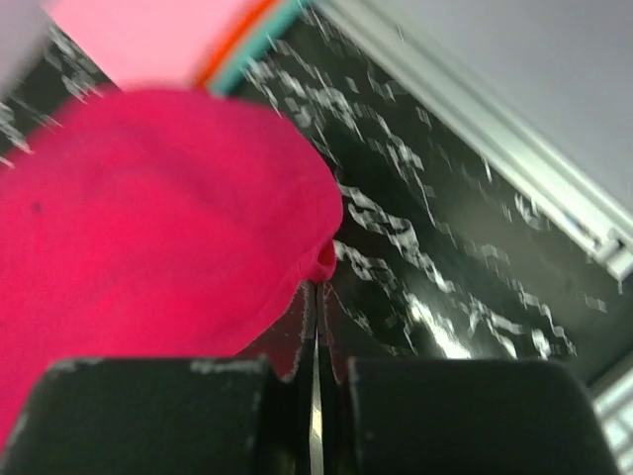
Prompt: Give me the range from the camera to the spot at pixel (597, 30). Reply in plain English.
Response: In camera coordinates, the spot at pixel (597, 30) has a depth of 37.2 cm.

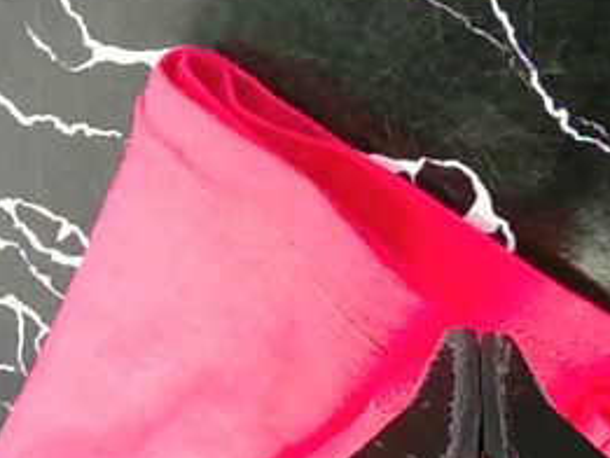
Prompt: Give me the range from the camera to the spot at pixel (534, 12). Reply in plain English.
Response: In camera coordinates, the spot at pixel (534, 12) has a depth of 16.2 cm.

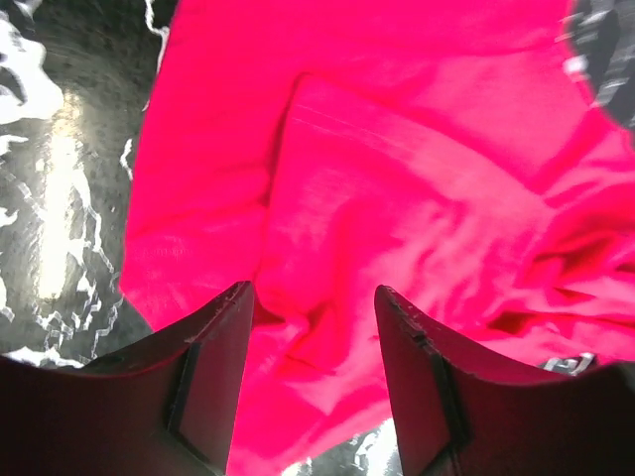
Prompt: Give me the range from the camera to the spot at pixel (120, 239). Reply in plain English.
Response: In camera coordinates, the spot at pixel (120, 239) has a depth of 19.4 cm.

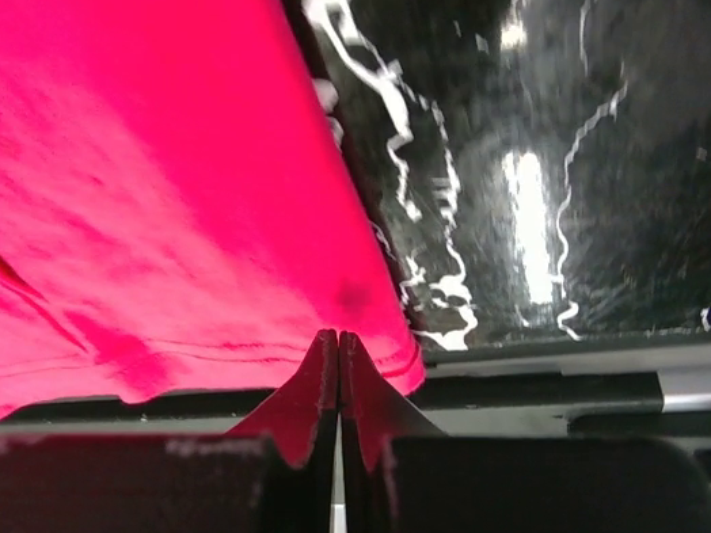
Prompt: Give me the range from the camera to the spot at pixel (381, 221). Reply in plain English.
Response: In camera coordinates, the spot at pixel (381, 221) has a depth of 13.6 cm.

